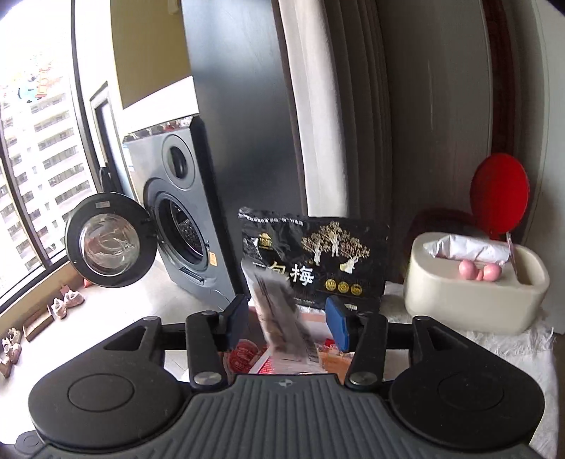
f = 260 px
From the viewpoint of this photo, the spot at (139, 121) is 89.4 cm away.
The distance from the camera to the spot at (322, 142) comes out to 39.7 cm.
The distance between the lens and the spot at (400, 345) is 8.3 cm.
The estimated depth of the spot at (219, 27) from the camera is 45.0 cm.
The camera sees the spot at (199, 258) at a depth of 114.2 cm.
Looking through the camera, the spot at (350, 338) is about 9.1 cm away.
